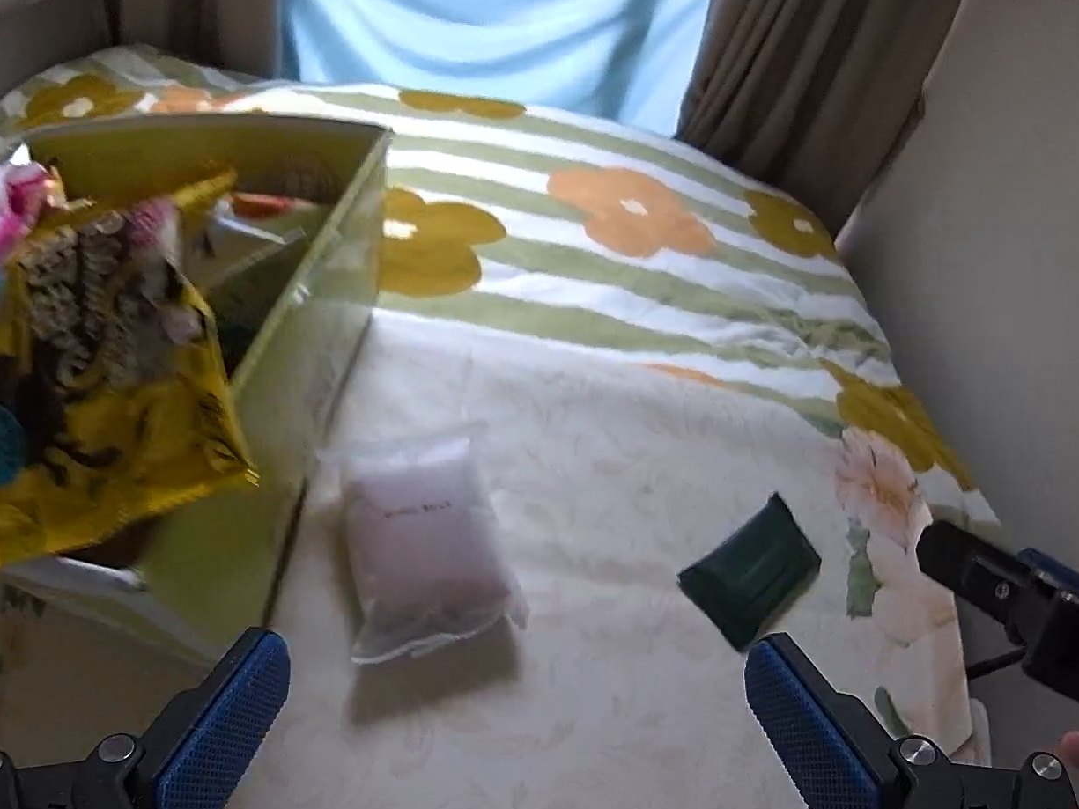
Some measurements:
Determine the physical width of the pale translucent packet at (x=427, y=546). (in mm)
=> My estimate is 65 millimetres.
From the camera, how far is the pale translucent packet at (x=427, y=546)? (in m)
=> Estimated at 0.222 metres.
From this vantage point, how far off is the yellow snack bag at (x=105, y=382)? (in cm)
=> Approximately 10.5 centimetres.
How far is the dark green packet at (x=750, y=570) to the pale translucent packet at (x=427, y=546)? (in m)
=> Somewhere around 0.175 metres.
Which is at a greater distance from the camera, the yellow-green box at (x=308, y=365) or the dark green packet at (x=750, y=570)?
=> Probably the dark green packet.
